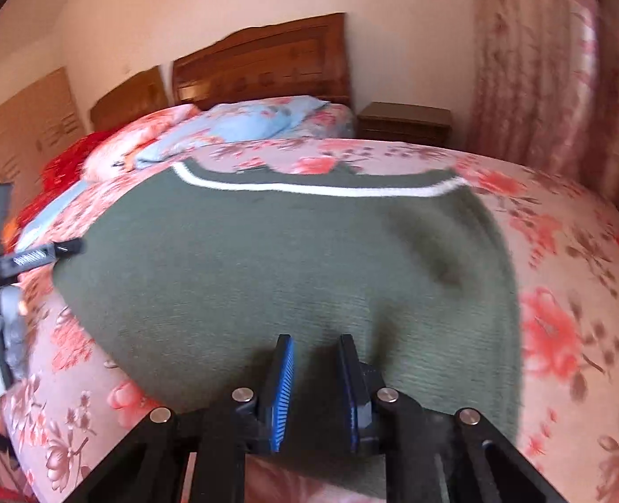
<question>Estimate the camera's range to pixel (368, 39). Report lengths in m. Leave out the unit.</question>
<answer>1.197</answer>
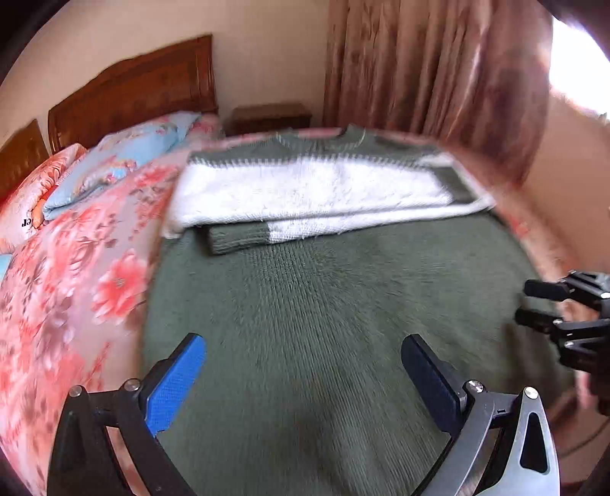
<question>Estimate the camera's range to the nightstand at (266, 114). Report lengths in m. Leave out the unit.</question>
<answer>1.176</answer>
